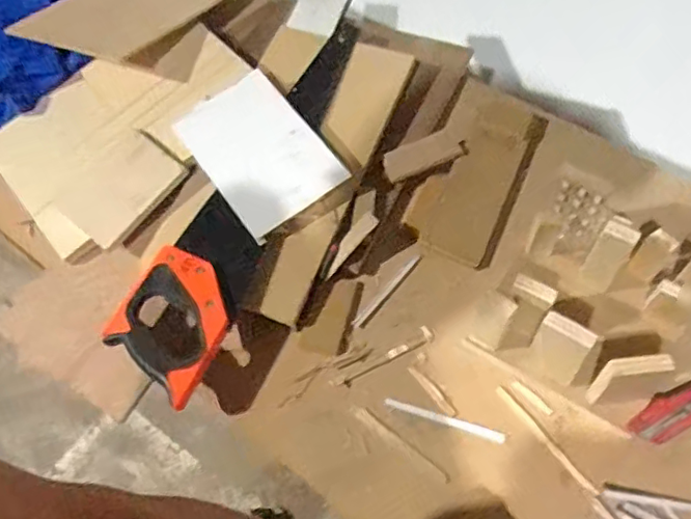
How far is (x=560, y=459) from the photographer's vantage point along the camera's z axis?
54.6 cm

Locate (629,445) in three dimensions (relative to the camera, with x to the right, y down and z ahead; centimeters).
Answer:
(25.5, 16.8, 54.1)

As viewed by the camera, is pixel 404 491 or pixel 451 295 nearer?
pixel 404 491

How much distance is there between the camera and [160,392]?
1258 millimetres

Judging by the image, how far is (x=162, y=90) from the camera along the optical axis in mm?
671

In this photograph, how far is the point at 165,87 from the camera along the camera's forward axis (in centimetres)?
67.2

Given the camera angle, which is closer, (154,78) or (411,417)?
(411,417)

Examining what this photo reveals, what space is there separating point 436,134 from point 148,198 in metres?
0.325

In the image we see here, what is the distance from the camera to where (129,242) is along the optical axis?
0.647 m

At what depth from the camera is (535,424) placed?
564mm

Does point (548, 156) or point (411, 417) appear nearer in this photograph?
point (411, 417)

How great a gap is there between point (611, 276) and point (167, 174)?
0.464m

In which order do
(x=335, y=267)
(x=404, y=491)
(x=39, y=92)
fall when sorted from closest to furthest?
(x=404, y=491) < (x=335, y=267) < (x=39, y=92)

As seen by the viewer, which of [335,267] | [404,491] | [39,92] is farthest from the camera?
[39,92]

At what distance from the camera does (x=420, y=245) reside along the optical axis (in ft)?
2.108

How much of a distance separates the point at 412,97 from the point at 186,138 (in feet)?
0.872

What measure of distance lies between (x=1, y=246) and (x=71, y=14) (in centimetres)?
93.1

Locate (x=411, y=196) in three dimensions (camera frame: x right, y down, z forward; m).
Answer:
(0.073, -0.070, 0.671)

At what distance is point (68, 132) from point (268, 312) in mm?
322

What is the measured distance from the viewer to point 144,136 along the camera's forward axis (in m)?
0.650

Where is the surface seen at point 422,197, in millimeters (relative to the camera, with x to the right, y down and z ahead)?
(85, -68, 664)

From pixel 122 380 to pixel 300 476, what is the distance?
22.2cm

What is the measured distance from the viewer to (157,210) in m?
0.647
